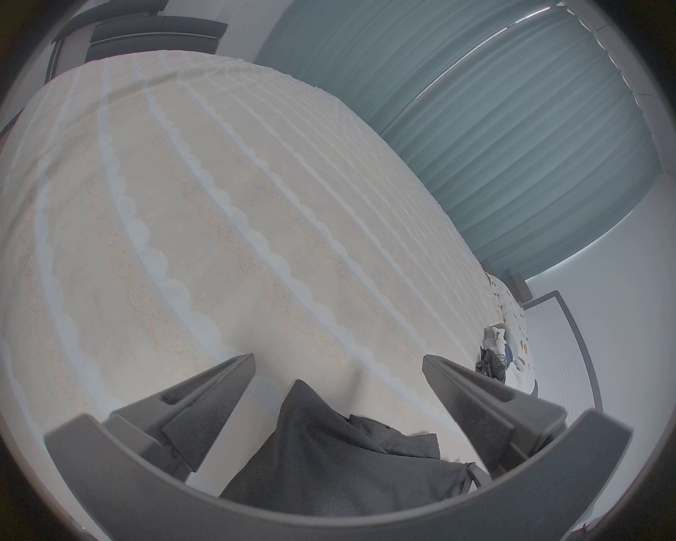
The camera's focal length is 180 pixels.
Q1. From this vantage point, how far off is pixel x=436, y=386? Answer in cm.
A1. 7

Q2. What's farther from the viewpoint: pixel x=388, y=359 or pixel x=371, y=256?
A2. pixel x=371, y=256

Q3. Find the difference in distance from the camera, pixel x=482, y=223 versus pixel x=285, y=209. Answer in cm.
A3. 97

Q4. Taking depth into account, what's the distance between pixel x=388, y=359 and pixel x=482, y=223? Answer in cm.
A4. 152

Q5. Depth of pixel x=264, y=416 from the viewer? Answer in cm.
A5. 9

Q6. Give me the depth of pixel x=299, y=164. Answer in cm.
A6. 24

